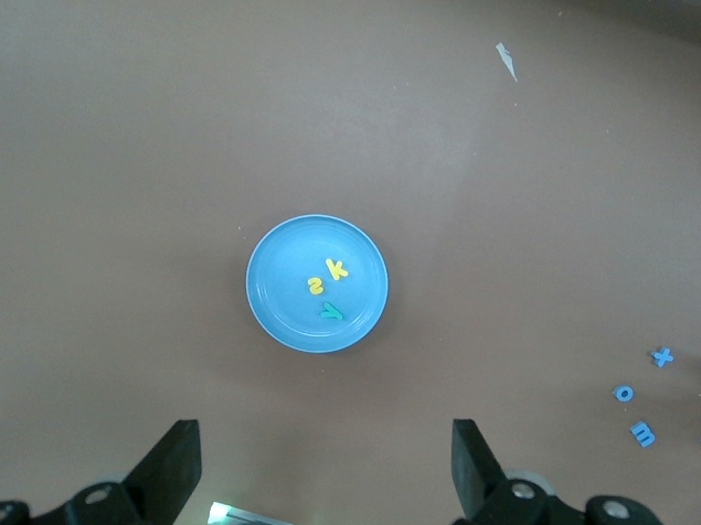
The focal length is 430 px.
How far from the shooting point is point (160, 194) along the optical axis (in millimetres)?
605

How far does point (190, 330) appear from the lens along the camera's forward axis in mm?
637

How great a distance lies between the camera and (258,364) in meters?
0.64

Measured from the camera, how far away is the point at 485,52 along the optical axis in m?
0.57

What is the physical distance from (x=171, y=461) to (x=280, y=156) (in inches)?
20.27

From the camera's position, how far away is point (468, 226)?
0.61 meters

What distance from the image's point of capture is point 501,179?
23.55 inches

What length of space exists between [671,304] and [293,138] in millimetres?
605

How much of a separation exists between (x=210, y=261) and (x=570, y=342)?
1.793 feet

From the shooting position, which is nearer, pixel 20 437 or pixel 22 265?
pixel 22 265

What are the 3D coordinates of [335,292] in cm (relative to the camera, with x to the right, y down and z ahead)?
(-2.2, 4.4, 61.8)

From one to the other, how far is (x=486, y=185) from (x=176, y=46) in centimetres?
46.2

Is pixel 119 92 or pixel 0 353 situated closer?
pixel 119 92

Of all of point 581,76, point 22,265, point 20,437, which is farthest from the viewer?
point 20,437

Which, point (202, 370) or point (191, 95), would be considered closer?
point (191, 95)

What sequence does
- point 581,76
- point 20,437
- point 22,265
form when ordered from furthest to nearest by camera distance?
point 20,437
point 22,265
point 581,76

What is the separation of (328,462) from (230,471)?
157mm

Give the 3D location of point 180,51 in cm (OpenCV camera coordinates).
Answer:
(-22.8, -28.3, 57.4)

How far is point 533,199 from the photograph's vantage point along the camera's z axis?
0.60m

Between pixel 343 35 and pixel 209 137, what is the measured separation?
22.8 cm

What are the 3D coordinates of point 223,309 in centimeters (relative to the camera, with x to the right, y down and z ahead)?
(-18.7, 6.9, 63.1)

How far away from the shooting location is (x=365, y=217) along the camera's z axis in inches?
23.94

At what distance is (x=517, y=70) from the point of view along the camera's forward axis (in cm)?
57.4
